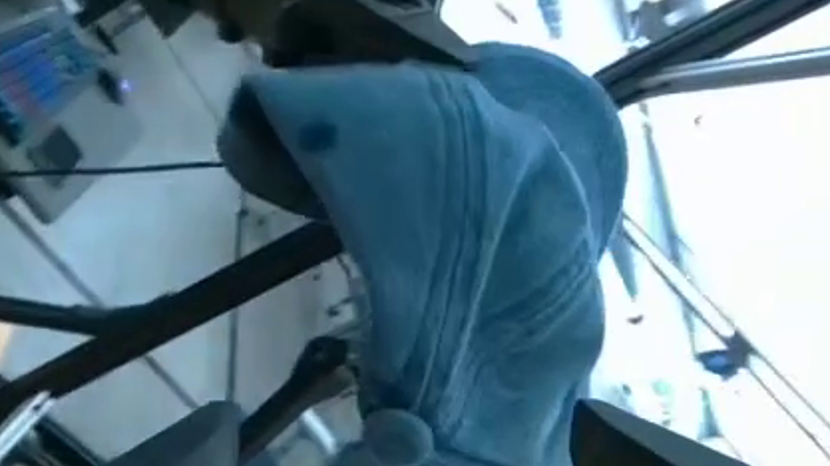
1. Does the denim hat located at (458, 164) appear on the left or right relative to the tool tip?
Right
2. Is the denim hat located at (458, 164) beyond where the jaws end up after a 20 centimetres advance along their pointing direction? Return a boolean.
False
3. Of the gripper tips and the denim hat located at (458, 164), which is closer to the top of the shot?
The denim hat located at (458, 164)
